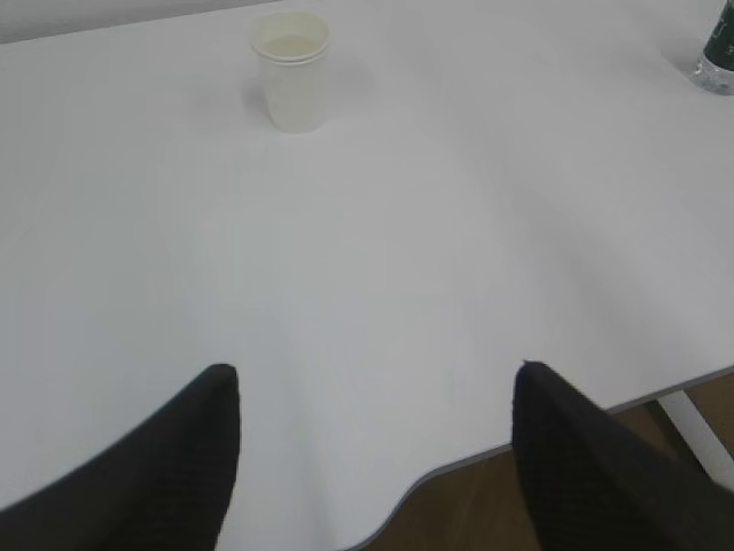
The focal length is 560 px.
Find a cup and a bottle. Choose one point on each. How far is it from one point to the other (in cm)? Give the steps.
Cup: at (289, 40), depth ≈ 49.4 cm
Bottle: at (712, 75), depth ≈ 56.1 cm
Offset in the image plane ≈ 40.8 cm
Depth offset = 56.1 - 49.4 = 6.7 cm
Total distance = sqrt(offset in the image plane^2 + depth offset^2) = sqrt(40.8^2 + 6.7^2) = 41.3 cm
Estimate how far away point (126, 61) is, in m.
0.594
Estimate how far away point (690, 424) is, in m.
1.047
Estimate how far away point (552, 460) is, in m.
0.098
